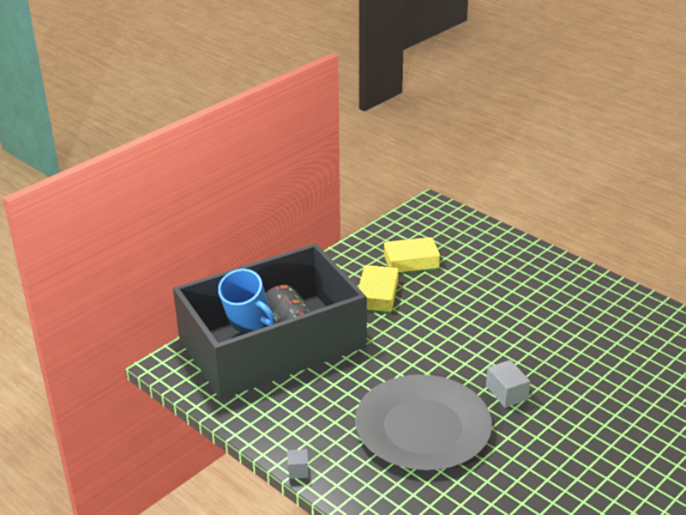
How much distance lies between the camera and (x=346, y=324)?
6.392 feet

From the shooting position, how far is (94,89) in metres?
4.640

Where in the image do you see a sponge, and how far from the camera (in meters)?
(379, 288), 2.093 meters

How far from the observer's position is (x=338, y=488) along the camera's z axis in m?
1.713

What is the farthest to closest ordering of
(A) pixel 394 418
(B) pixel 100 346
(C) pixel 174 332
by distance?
(C) pixel 174 332 > (B) pixel 100 346 > (A) pixel 394 418

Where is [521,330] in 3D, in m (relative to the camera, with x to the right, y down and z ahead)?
(0.344, 0.141, 2.042)

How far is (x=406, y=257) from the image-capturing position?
2179 mm

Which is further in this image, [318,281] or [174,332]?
[174,332]

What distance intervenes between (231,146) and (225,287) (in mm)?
526

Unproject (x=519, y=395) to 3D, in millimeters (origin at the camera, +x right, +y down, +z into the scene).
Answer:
(310, 242, 1863)

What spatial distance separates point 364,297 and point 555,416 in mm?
399

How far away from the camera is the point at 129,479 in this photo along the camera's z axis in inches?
101.03

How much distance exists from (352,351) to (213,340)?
0.289 metres

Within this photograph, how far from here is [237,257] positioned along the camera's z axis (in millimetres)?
2542

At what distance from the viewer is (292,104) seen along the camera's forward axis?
8.106 ft

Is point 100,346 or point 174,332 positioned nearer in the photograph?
point 100,346

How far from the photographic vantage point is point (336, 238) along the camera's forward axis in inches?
110.46

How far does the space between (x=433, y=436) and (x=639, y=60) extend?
347.7cm
